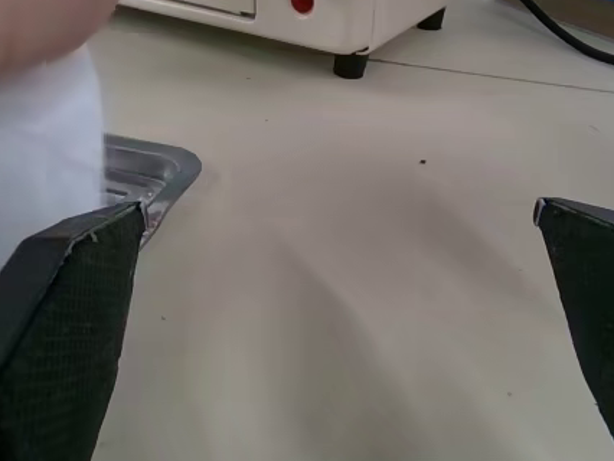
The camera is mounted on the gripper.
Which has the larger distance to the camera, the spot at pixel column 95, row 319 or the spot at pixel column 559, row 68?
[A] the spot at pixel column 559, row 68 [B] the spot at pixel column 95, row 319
A
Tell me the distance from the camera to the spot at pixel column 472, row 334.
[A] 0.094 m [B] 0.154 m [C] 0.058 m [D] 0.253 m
B
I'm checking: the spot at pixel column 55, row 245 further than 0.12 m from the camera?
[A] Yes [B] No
B
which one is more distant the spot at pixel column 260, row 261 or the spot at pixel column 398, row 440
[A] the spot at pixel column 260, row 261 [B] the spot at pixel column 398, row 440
A
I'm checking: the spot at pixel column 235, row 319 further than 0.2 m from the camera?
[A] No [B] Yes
A
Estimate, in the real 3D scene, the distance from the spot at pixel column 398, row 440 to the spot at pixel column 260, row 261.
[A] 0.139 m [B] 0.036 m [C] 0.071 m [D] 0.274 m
C
